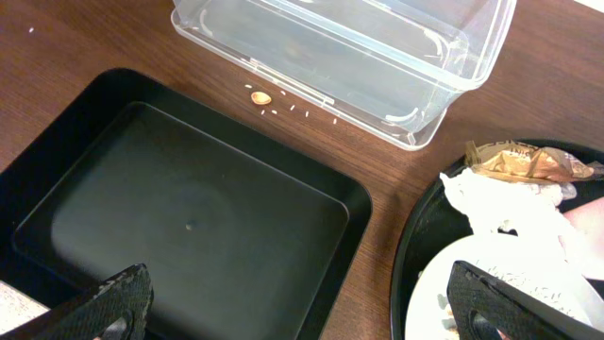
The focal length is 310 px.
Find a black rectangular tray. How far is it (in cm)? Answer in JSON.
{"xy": [149, 183], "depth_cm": 28.1}
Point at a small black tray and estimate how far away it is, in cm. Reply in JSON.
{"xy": [437, 225], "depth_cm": 29.1}
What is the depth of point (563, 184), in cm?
29.2
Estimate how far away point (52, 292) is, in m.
0.23
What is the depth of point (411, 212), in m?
0.28
